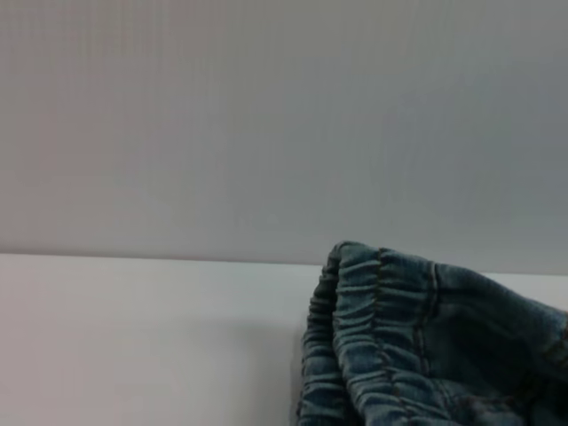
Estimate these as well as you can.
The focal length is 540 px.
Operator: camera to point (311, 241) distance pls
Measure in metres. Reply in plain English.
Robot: I'd say 0.346 metres.
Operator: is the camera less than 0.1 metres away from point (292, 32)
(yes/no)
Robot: no
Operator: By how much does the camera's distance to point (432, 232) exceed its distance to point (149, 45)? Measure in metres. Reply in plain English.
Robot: Something like 0.082 metres.
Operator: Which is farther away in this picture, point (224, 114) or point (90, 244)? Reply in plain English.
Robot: Looks like point (90, 244).
